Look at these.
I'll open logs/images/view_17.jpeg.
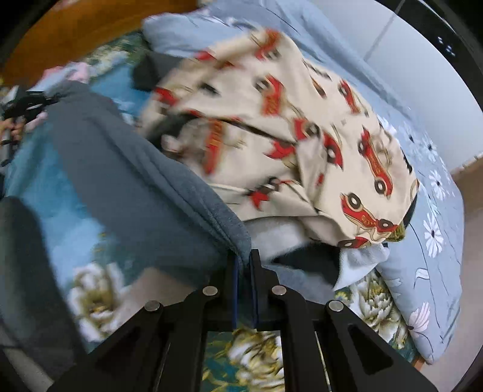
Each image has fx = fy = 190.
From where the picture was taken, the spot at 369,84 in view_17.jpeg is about 55 cm away.
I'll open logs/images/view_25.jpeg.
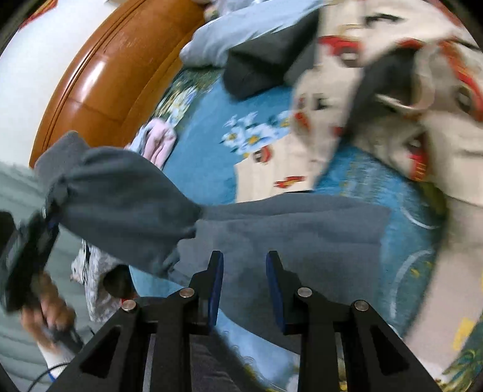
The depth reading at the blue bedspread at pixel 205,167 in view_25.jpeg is 37 cm.
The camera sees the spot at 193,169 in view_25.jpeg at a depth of 39 cm.
